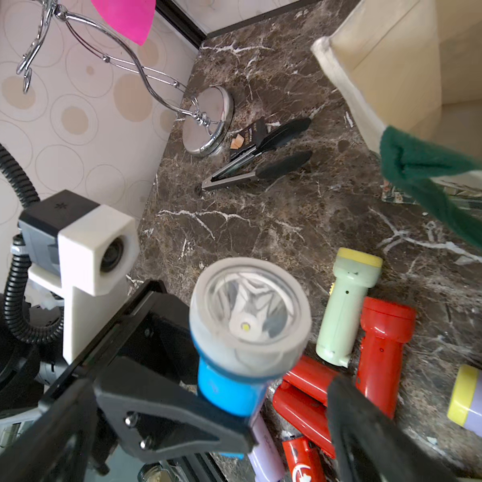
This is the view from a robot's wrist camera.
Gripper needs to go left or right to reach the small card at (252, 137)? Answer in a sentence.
In this image, the small card at (252, 137) sits on the gripper's right.
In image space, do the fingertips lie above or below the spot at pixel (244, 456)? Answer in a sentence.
In the 2D image, the fingertips are above the spot at pixel (244, 456).
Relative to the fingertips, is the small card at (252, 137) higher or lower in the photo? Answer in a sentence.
The small card at (252, 137) is higher in the photo.
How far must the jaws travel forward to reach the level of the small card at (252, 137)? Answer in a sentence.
Depth-wise, along the approach, the small card at (252, 137) lies in front of the fingers by 0.441m.
